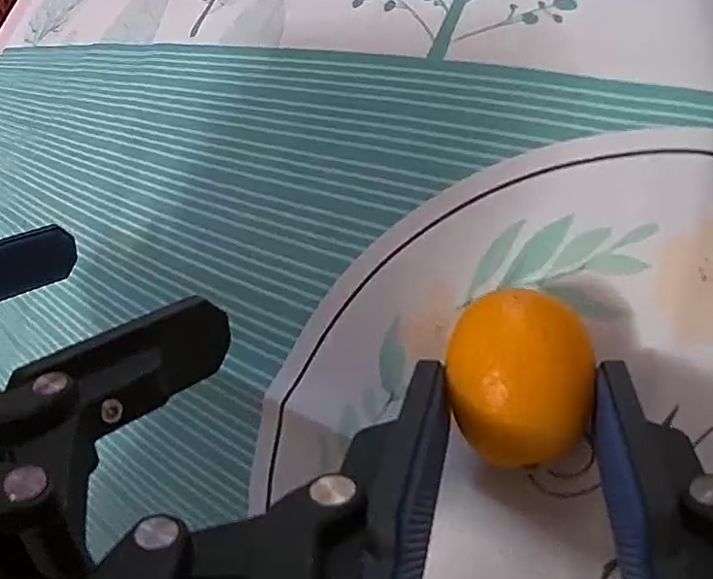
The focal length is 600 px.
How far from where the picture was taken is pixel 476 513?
130mm

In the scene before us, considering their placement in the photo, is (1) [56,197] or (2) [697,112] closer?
(2) [697,112]

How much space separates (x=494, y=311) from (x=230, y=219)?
0.108 metres

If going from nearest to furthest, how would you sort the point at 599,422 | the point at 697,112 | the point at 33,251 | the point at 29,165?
the point at 599,422 → the point at 697,112 → the point at 33,251 → the point at 29,165

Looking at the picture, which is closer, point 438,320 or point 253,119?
point 438,320

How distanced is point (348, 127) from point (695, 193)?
0.339 ft

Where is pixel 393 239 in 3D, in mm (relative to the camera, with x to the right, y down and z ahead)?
(10, -13, 159)

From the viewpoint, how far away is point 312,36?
19.9cm

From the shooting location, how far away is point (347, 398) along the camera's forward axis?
154 mm

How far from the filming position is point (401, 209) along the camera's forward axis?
0.160 metres

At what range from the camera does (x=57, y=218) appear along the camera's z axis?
254 millimetres

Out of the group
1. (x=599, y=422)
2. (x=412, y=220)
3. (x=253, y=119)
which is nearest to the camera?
(x=599, y=422)

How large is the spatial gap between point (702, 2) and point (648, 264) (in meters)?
0.081

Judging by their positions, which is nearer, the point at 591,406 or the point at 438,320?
the point at 591,406

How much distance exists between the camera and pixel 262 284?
0.178 metres

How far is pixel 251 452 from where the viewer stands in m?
0.166

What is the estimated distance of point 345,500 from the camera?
0.267 feet

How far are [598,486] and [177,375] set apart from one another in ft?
0.308

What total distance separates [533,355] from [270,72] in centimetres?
14.9

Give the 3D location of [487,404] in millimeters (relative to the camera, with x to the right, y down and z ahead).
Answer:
(24, 22, 107)

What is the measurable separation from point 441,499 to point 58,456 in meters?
0.087

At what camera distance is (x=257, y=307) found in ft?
0.580

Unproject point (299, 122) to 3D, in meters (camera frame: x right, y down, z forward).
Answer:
(-0.020, -0.053, 0.189)
